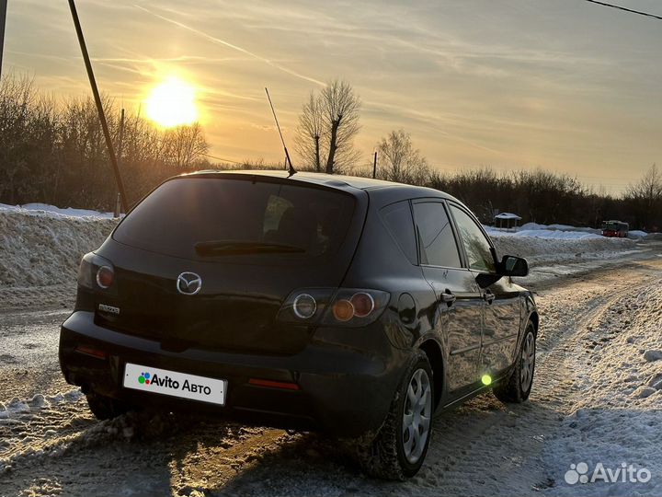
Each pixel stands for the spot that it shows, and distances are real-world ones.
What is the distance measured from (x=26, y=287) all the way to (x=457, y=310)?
28.5ft

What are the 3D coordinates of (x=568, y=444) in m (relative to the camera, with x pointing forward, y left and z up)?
(4.70, -1.60, -1.32)

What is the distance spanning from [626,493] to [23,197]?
115 ft

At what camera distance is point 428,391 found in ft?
13.1

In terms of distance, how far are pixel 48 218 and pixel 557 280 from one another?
1270 cm

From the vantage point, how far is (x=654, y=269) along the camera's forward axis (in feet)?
85.0

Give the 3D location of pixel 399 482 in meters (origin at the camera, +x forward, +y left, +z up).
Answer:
(3.76, -0.37, -1.26)

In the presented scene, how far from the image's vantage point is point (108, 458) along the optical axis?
3734 millimetres

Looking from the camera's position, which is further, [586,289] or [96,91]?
[586,289]

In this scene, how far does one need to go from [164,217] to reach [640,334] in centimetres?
738

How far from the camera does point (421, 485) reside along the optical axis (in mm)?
3797

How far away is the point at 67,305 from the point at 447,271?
6.85 meters

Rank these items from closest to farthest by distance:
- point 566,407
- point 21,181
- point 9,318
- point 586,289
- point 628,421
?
point 628,421, point 566,407, point 9,318, point 586,289, point 21,181

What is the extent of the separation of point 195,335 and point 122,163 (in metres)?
39.7

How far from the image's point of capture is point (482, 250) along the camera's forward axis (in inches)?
214

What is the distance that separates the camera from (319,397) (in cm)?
332

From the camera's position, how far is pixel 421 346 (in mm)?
3883

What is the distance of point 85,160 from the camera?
37.9 metres

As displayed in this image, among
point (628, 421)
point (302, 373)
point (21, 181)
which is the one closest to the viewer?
point (302, 373)

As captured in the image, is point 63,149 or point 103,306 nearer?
point 103,306

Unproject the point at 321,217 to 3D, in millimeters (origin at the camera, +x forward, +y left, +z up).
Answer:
(3744, 52, 165)

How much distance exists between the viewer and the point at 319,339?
3.36 metres
